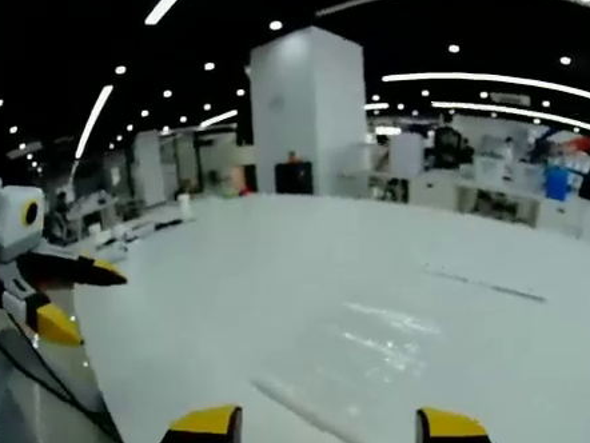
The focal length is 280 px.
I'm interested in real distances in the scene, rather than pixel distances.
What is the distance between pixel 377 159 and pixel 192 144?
3.84 m

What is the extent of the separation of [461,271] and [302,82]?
8.847 ft

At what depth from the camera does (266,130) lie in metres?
3.08

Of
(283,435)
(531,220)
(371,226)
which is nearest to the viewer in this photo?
(283,435)

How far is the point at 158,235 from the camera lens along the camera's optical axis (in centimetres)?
103.3

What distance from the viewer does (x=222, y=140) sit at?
5261 millimetres

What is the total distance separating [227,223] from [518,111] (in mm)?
6123

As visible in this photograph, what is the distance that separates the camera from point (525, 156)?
4103 mm

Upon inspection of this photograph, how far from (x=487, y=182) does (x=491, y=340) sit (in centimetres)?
220.9

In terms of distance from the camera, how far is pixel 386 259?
0.60 meters

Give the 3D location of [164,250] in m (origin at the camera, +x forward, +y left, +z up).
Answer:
(0.836, 0.418, -0.077)

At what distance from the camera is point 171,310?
18.23 inches

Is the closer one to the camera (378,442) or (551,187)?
(378,442)

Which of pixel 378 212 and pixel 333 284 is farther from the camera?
pixel 378 212

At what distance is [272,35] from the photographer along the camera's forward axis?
2784 millimetres

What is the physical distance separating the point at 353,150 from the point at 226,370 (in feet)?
8.88

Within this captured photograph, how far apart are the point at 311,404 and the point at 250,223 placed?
32.49 inches

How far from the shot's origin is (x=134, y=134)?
4.58 m

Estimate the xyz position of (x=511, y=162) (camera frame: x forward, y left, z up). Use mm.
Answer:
(1907, -1847, 623)

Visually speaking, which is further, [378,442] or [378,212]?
[378,212]

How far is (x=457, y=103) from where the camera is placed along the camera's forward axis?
4.71 meters

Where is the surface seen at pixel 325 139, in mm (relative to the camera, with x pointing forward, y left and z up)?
(2803, -288, 848)

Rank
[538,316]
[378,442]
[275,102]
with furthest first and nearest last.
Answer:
1. [275,102]
2. [538,316]
3. [378,442]
